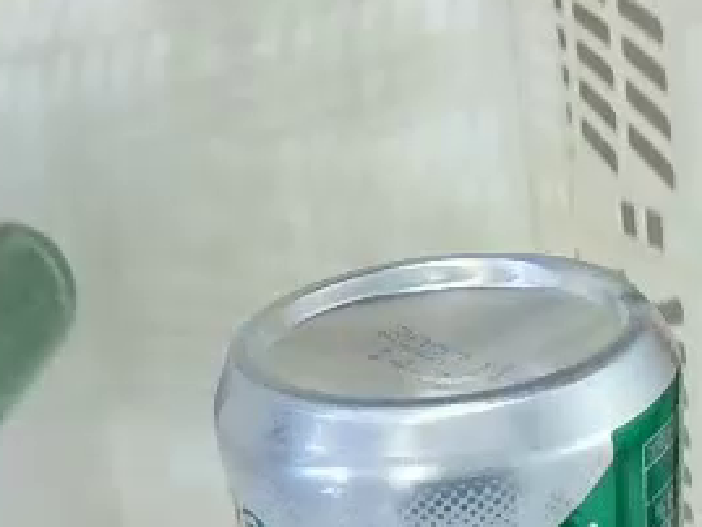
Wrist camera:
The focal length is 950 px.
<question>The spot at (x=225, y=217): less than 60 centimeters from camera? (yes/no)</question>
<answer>yes</answer>
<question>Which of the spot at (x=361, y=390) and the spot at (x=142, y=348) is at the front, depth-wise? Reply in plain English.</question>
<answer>Closer: the spot at (x=361, y=390)</answer>
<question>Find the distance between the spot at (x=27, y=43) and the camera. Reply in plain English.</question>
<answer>It's roughly 30.9 centimeters from the lens.</answer>
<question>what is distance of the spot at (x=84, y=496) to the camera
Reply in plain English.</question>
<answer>About 34.2 centimeters from the camera.</answer>
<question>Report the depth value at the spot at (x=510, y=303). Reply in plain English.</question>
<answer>10.0 centimeters, roughly.</answer>
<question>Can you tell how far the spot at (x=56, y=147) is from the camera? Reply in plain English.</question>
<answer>About 31.7 centimeters from the camera.</answer>
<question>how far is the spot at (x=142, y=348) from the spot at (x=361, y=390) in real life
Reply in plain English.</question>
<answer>Close to 26.1 centimeters.</answer>
